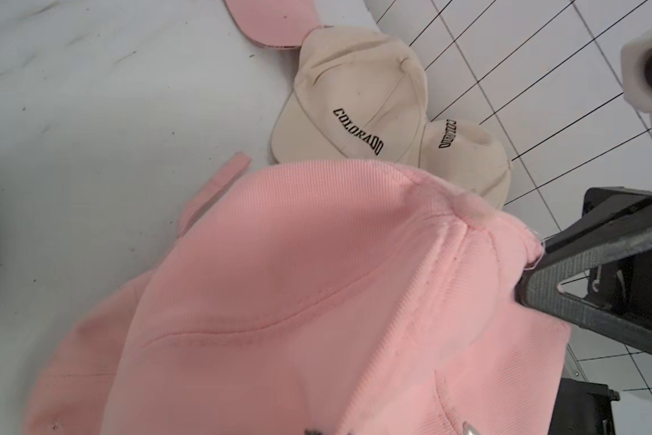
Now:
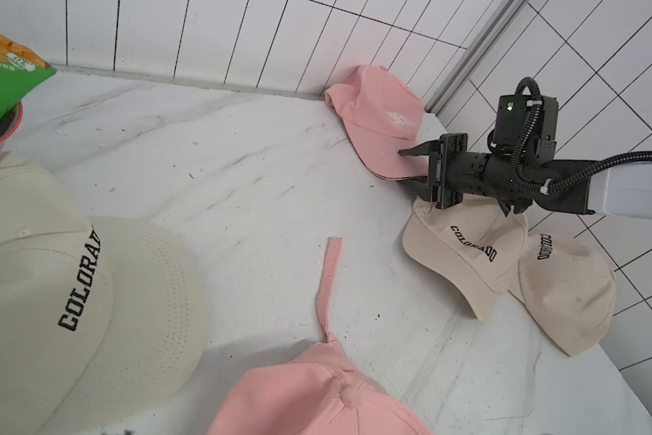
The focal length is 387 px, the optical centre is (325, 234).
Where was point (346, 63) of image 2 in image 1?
out of view
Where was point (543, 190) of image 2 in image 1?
moved
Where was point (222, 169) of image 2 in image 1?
[17, 21]
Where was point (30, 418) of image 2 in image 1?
out of view
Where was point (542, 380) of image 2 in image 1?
hidden
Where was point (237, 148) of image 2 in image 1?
out of view
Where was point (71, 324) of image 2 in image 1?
out of view
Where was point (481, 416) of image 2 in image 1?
hidden
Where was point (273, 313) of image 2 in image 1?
[100, 220]
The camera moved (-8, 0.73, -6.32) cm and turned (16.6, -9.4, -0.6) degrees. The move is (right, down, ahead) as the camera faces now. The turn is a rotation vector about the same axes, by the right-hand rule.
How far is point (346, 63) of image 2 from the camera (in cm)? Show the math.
Match in image 1: out of view, so can't triangulate
Depth by eye ≈ 69.1 cm
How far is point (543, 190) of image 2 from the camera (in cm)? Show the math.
Match in image 1: it moved, so can't triangulate
Depth by eye ≈ 43.9 cm
